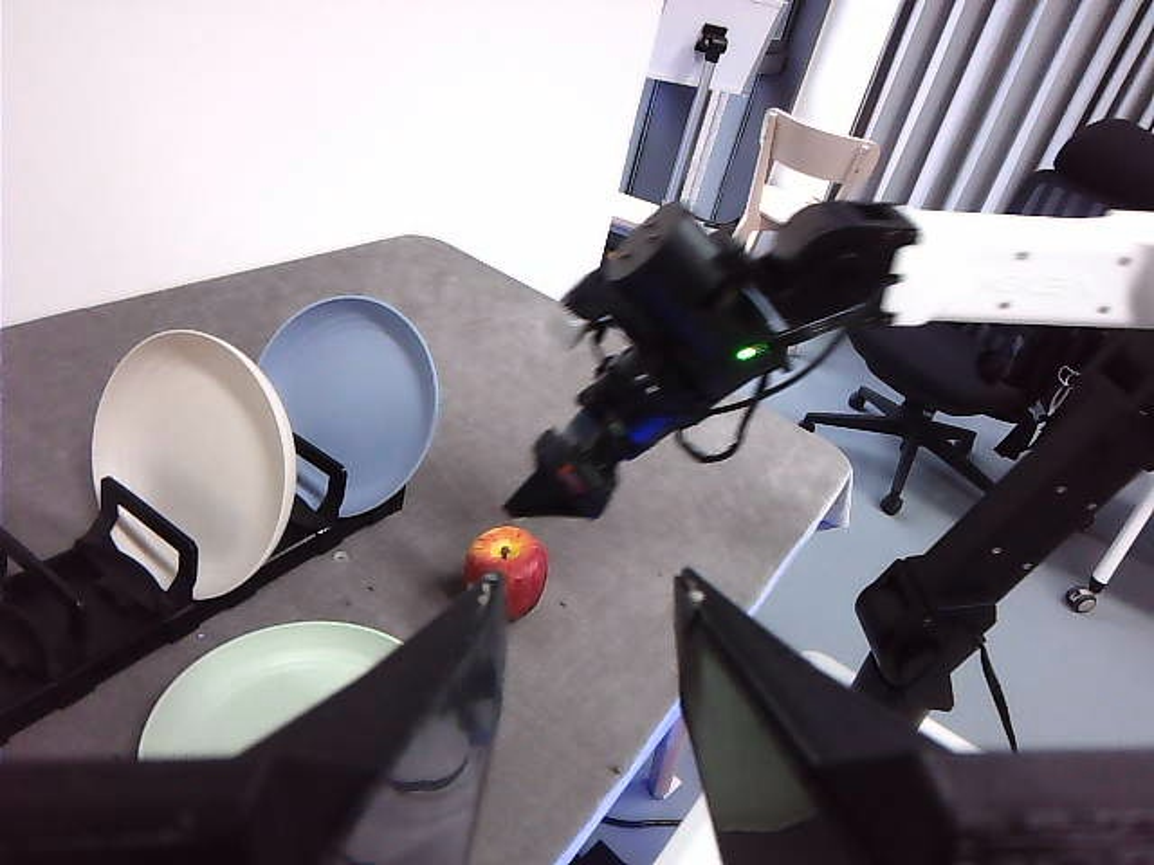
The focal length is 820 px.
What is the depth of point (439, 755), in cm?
9.5
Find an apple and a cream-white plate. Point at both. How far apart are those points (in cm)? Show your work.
Apple: at (507, 550), depth ≈ 66.3 cm
Cream-white plate: at (193, 433), depth ≈ 63.2 cm
Difference in the image plane ≈ 25.6 cm
Depth difference = 66.3 - 63.2 = 3.1 cm
Distance = √(difference in the image plane² + depth difference²) = √(25.6² + 3.1²) = 25.8 cm
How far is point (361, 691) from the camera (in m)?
0.092
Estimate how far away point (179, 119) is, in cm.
91.4
